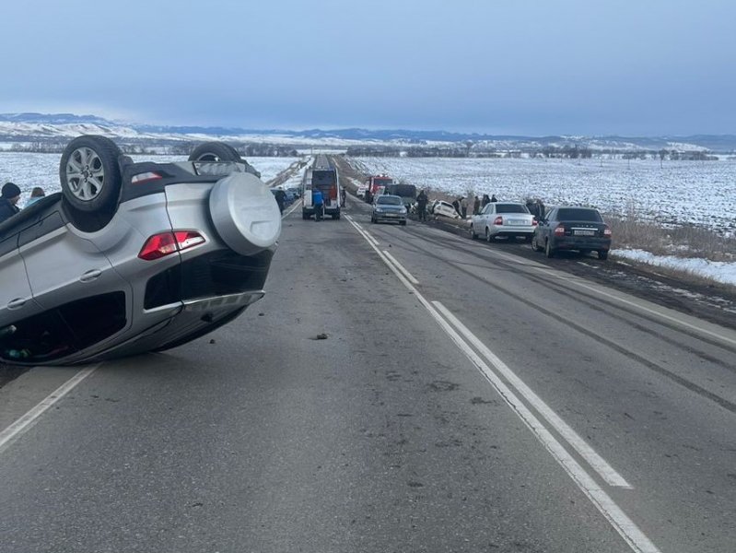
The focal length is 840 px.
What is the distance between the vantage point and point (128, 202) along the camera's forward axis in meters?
7.19

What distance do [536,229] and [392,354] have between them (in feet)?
59.3

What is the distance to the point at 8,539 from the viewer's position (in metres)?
4.44

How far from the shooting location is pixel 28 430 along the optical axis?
20.9 ft

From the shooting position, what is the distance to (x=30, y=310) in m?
7.63

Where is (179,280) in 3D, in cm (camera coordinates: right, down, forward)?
(-164, 4, 729)

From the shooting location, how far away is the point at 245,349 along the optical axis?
9.69 metres

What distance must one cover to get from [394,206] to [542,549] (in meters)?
35.0

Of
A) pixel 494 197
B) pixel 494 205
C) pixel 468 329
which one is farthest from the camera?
pixel 494 197

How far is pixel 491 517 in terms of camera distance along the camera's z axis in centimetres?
483

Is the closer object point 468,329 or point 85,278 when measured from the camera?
point 85,278

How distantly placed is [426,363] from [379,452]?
3.19 metres

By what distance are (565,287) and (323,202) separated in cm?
2419

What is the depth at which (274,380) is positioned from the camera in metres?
8.19

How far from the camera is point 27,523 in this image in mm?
4656

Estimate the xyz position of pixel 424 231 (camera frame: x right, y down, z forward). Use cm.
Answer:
(238, -189, 3544)

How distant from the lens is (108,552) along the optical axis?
14.0 ft

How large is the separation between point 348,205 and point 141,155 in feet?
106

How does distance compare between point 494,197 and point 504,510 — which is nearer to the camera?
point 504,510

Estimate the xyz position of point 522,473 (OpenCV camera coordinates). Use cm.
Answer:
(104, 132, 561)

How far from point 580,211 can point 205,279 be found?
18.8m

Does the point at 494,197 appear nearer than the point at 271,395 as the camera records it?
No

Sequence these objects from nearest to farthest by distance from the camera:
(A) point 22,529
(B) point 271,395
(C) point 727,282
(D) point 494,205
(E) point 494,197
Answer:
(A) point 22,529 → (B) point 271,395 → (C) point 727,282 → (D) point 494,205 → (E) point 494,197
